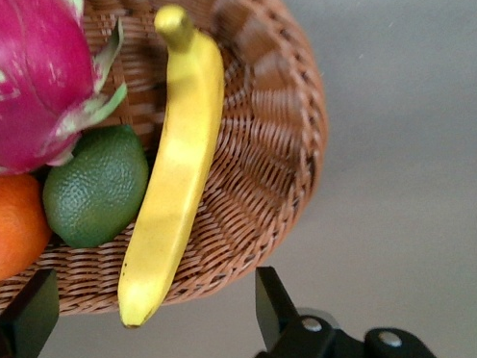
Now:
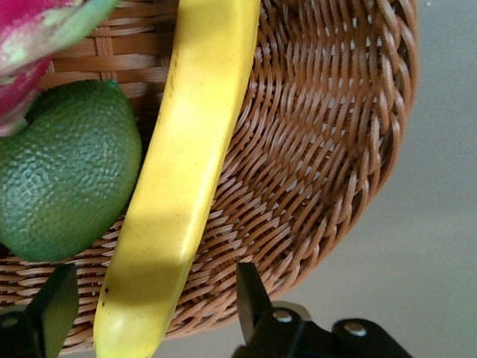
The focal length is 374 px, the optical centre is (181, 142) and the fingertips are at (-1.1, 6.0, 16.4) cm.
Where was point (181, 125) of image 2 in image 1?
[172, 155]
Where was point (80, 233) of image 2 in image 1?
[108, 227]
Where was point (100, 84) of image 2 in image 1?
[119, 129]
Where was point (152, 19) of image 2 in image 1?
[154, 80]
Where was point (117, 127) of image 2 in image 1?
[131, 157]
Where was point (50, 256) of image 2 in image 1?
[89, 242]
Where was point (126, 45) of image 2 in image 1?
[138, 98]
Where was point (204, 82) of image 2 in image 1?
[186, 126]
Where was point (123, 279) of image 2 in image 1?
[136, 258]
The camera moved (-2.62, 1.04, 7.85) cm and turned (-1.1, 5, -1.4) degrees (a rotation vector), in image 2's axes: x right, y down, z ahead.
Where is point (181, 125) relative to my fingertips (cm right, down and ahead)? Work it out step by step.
Same point in image 1: (172, 155)
Lens distortion: small
Corrected for the turn = (172, 155) rotated by (1.1, -5, 1.4) degrees = (139, 147)
Parallax in x = 139 − 181 = -42 px
Pixels from centre = 139 − 181 = -42 px
Depth = (focal length × move right − pixels from centre × move ahead) ÷ parallax = (374 × (-2.62) − (-42) × 7.85) ÷ (-42) = (-979.88 − (-329.7)) ÷ (-42) = -650.18 ÷ (-42) = 15.5 cm
Right of the camera = (x − centre x) × depth ÷ focal length = (181 − 181) × 15.5 ÷ 374 = 0.0 cm
Down from the camera = (y − centre y) × depth ÷ focal length = (125 − 142) × 15.5 ÷ 374 = -0.7 cm
Offset = (right, down, depth) − fingertips = (0.0, -0.7, 15.5) − (-1.1, 6.0, 16.4) = (1.1, -6.7, -0.9) cm
Would the fingertips close on that exact spot? no
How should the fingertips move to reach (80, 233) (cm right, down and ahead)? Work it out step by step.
Same point in image 1: (108, 227)
Lens distortion: small
Corrected for the turn = (108, 227) rotated by (1.1, -5, 1.4) degrees = (72, 219)
Parallax in y = 219 − 233 = -14 px
Pixels from centre = 219 − 142 = 77 px
Depth = (focal length × move down − pixels from centre × move ahead) ÷ parallax = (374 × 1.04 − 77 × 7.85) ÷ (-14) = (388.96 − 604.45) ÷ (-14) = -215.49 ÷ (-14) = 15.4 cm
Right of the camera = (x − centre x) × depth ÷ focal length = (80 − 181) × 15.4 ÷ 374 = -4.2 cm
Down from the camera = (y − centre y) × depth ÷ focal length = (233 − 142) × 15.4 ÷ 374 = 3.7 cm
Offset = (right, down, depth) − fingertips = (-4.2, 3.7, 15.4) − (-1.1, 6.0, 16.4) = (-3.1, -2.3, -1.0) cm
Would the fingertips close on that exact spot? no
